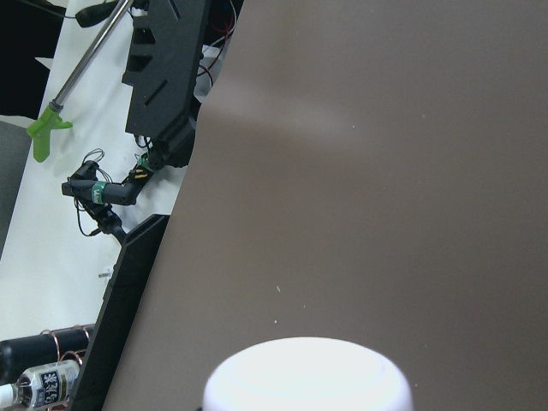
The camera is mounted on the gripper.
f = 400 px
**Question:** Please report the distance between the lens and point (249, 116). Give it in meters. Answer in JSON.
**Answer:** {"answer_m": 0.488}

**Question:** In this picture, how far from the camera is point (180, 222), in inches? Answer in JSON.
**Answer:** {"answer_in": 21.4}

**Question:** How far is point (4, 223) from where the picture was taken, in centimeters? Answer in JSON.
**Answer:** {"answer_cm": 109.9}

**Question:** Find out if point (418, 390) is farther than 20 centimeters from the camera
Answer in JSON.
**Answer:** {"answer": true}

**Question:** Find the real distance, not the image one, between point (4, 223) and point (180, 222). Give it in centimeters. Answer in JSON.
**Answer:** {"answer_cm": 83.2}

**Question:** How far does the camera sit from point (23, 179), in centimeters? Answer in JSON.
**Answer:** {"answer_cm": 104.1}

